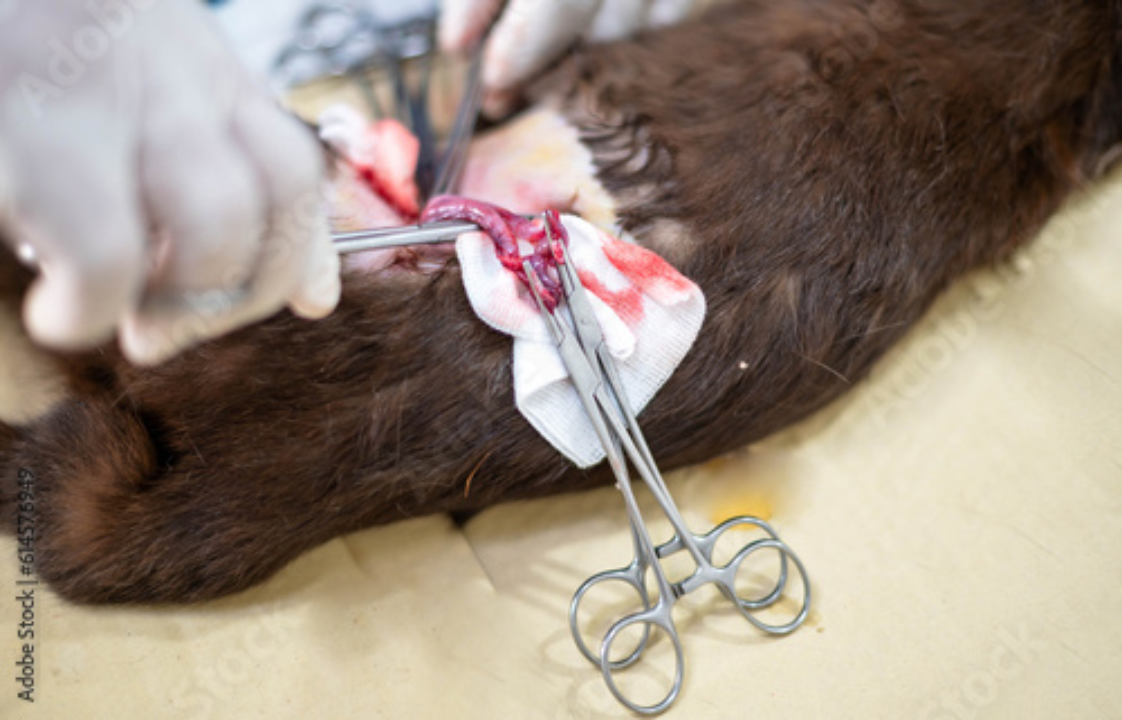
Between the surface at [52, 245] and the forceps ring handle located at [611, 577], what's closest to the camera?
The closer one is the surface at [52, 245].
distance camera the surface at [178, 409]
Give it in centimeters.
Roughly 29.8 cm from the viewpoint.
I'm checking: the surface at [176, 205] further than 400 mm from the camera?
nope
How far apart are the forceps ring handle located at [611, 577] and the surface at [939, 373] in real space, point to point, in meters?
~0.128 m
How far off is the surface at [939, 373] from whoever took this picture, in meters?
It's about 0.378 m away.
